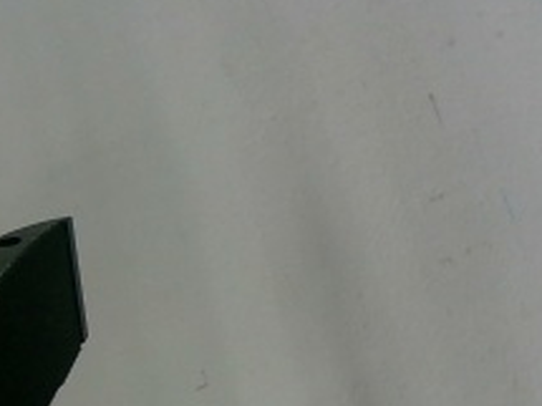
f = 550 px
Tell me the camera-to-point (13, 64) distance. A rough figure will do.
0.25 metres.

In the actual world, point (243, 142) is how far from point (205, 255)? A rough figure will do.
0.05 metres.

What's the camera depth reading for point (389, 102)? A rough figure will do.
0.24 metres.

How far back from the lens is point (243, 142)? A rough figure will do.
0.24 metres.

